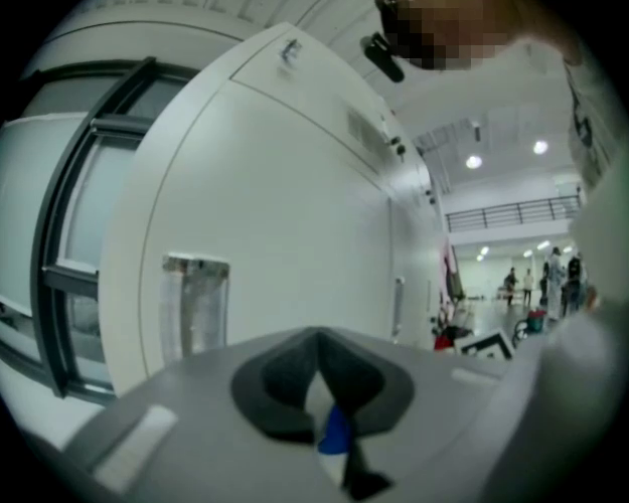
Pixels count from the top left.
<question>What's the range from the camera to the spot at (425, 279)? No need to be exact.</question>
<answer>0.40 m</answer>
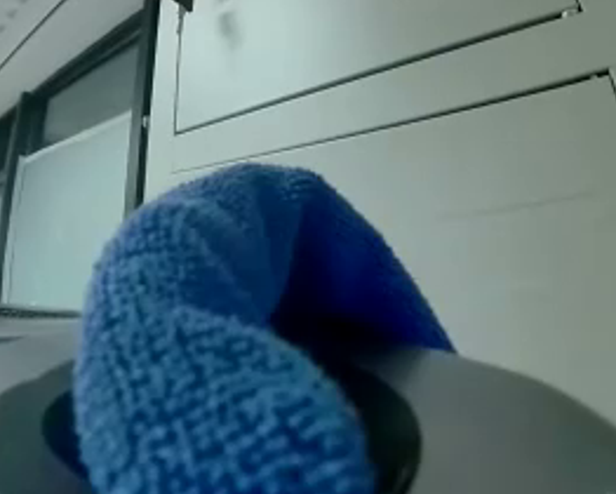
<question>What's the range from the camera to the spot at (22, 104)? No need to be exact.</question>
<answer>2.11 m</answer>
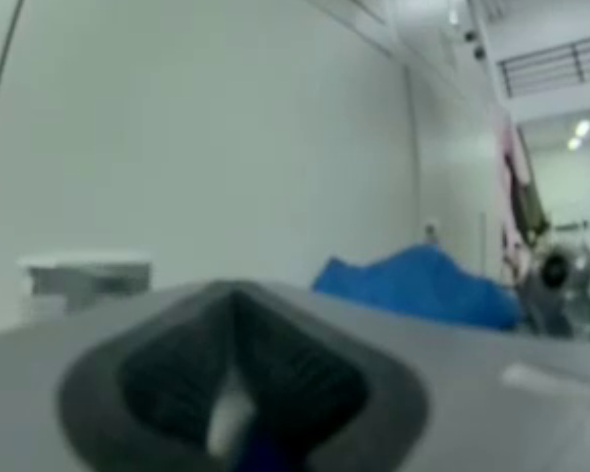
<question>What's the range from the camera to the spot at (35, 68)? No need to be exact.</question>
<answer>0.06 m</answer>
